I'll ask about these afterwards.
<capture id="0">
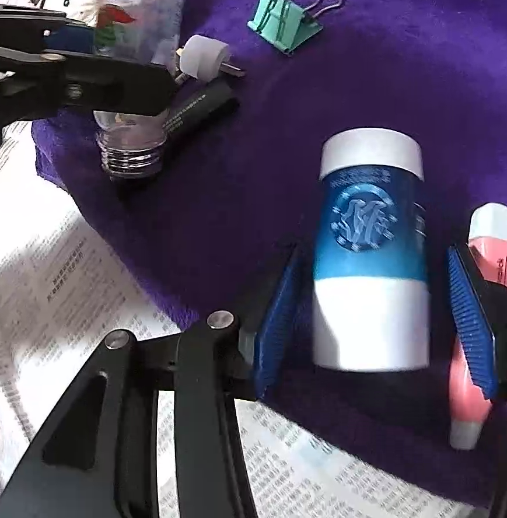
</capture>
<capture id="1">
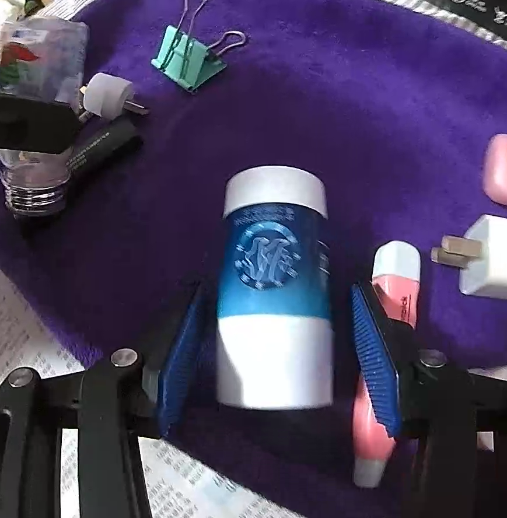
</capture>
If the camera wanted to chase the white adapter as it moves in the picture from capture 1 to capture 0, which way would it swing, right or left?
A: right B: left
A
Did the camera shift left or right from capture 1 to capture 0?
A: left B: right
A
